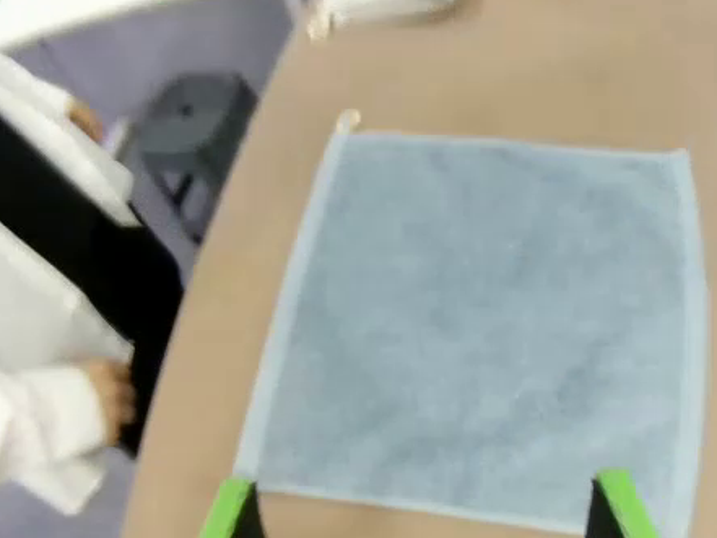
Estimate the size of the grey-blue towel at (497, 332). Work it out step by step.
True size ≈ 35.5 cm
Edges: (274, 316), (706, 347)
Size in the image = √((706 − 274)² + (347 − 316)²) = 433 px
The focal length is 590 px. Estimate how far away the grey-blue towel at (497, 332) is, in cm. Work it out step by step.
Depth = focal length × true size ÷ size in the image = 590 × 35.5 ÷ 433 = 48.4 cm
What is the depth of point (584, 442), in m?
0.412
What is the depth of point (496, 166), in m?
0.520
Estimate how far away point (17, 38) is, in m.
0.861
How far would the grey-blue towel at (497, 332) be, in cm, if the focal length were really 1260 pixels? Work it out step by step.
Depth = focal length × true size ÷ size in the image = 1260 × 35.5 ÷ 433 = 103.3 cm
